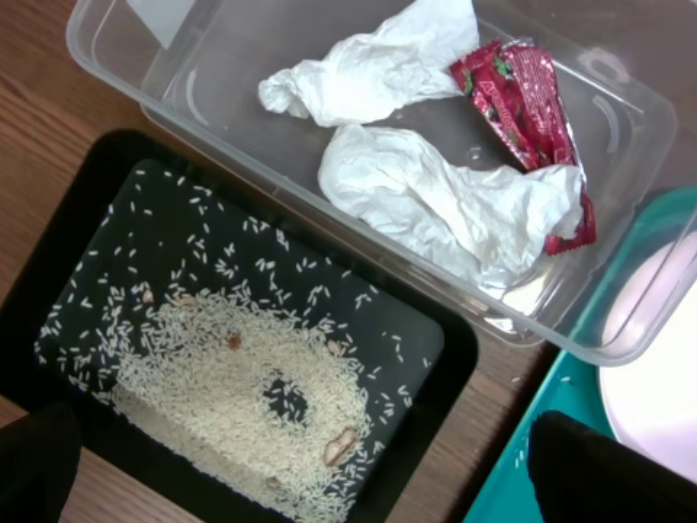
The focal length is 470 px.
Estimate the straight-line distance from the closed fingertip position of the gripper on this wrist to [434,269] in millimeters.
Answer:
167

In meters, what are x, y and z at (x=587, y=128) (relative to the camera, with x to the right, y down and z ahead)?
(0.157, -0.088, 0.326)

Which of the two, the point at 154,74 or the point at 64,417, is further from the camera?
the point at 154,74

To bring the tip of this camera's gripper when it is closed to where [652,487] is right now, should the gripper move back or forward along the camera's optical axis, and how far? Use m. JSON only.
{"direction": "back", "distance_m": 0.027}

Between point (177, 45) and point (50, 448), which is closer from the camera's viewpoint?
point (50, 448)

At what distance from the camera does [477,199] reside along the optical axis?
0.959ft

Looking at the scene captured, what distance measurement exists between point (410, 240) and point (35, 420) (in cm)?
25.0

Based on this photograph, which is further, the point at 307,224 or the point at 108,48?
the point at 307,224

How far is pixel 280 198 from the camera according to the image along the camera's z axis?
316 millimetres

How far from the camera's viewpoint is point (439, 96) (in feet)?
1.002

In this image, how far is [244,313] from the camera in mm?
317

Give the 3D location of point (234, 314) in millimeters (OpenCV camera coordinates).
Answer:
(-78, 36, 317)

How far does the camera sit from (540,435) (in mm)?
96

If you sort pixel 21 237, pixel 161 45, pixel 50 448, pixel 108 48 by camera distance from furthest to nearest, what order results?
pixel 21 237 → pixel 161 45 → pixel 108 48 → pixel 50 448

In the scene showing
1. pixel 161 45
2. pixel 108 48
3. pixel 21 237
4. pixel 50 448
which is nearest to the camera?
pixel 50 448

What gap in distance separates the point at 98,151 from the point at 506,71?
0.839 feet

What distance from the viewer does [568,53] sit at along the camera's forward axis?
31.8 cm

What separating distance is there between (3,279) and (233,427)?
0.194 metres

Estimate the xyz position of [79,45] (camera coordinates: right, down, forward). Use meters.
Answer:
(-0.131, -0.106, 0.219)

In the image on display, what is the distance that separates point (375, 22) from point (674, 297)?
241 mm

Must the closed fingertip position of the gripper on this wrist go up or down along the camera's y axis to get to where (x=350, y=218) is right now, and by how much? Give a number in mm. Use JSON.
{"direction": "up", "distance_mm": 55}

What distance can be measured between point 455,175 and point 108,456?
0.280 m

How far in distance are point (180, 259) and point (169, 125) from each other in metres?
0.089

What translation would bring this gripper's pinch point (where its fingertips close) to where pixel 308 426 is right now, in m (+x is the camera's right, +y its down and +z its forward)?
(-0.018, 0.077, 0.222)

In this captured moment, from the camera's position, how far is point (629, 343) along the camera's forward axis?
8.90 inches

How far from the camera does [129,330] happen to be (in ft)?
1.030

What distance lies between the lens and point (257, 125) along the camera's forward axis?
31.9 centimetres
